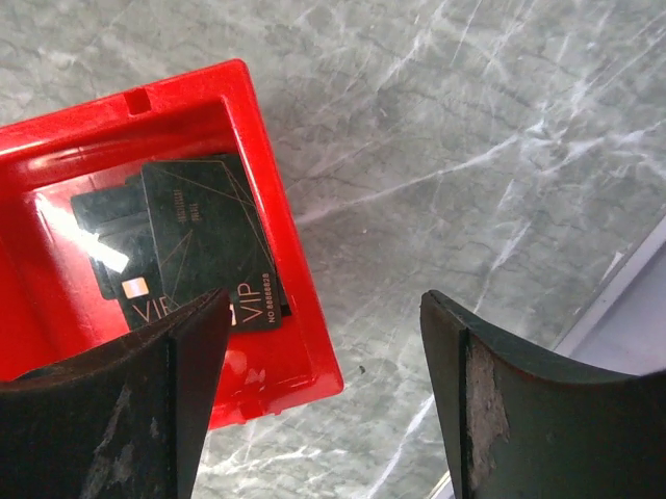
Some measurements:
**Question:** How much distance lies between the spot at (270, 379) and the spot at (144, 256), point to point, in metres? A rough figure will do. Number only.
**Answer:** 0.08

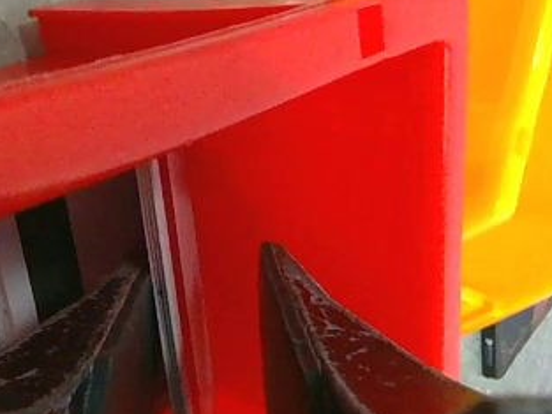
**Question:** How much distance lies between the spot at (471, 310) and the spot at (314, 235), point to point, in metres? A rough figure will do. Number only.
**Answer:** 0.12

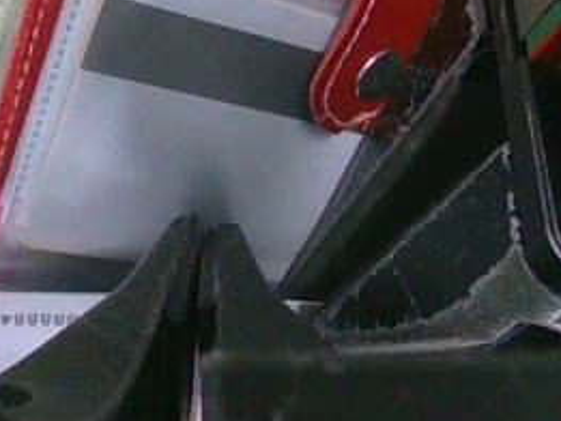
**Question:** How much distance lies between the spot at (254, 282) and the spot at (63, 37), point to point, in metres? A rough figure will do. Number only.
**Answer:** 0.05

